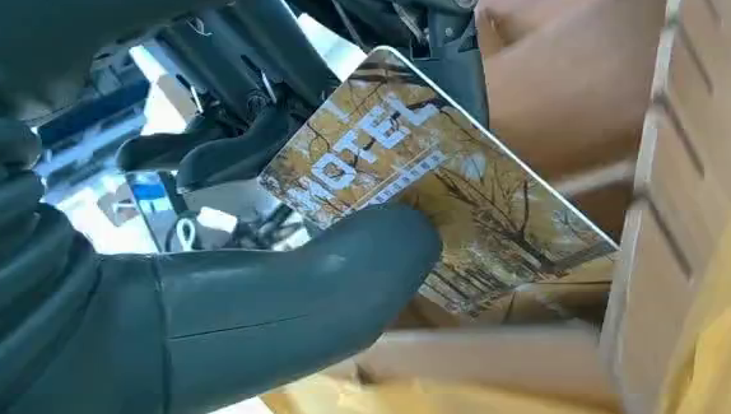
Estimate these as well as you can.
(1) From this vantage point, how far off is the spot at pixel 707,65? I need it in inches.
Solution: ~5.2 in
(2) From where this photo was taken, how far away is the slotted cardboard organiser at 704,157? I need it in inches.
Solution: ~5.0 in
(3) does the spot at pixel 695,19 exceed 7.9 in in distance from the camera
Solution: no
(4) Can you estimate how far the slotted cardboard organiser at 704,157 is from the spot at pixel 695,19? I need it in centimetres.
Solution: ~3.7 cm
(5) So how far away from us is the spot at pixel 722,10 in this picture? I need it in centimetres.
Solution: ~14.1 cm
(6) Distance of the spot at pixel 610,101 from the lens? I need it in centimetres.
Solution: ~18.4 cm
